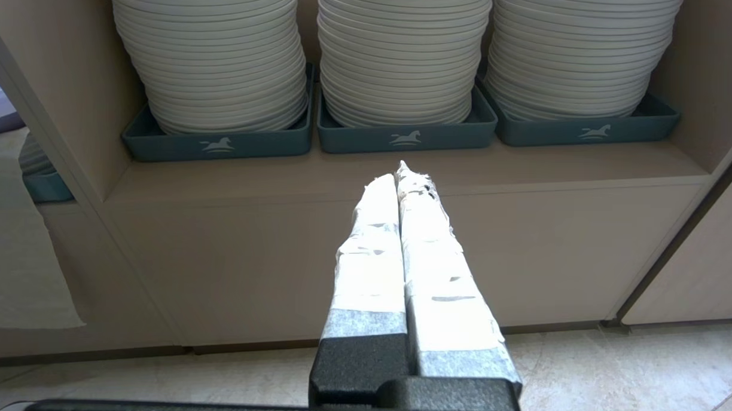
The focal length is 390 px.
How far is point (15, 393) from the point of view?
28.00 inches

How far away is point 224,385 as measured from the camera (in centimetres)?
71.4

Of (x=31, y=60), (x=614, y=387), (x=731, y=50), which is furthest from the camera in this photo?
(x=614, y=387)

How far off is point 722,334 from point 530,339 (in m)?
0.409

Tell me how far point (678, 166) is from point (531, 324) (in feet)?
1.254

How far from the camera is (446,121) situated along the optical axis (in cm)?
54.5

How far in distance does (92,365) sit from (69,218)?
418 mm

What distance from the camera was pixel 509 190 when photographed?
0.498 meters

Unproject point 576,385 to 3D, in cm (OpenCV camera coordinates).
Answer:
(39.4, 33.9, 70.9)

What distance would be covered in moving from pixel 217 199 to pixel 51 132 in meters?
0.186

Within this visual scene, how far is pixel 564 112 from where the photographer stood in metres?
0.535

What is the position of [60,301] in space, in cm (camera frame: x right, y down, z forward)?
(-44.6, 14.1, 54.6)

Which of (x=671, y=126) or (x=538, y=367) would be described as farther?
(x=538, y=367)

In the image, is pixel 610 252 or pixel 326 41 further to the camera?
pixel 610 252

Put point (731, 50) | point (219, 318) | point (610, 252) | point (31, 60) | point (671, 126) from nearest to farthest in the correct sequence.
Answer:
point (31, 60), point (731, 50), point (671, 126), point (610, 252), point (219, 318)

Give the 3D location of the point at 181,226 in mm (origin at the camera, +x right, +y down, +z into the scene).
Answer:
(-248, 29, 507)

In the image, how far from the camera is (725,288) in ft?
2.297

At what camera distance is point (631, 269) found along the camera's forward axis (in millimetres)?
644

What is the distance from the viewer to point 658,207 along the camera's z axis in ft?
1.783

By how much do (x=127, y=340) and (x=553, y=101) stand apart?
815mm

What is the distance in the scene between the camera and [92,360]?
0.741 meters

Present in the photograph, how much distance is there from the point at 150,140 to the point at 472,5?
451 millimetres

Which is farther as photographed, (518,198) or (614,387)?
(614,387)
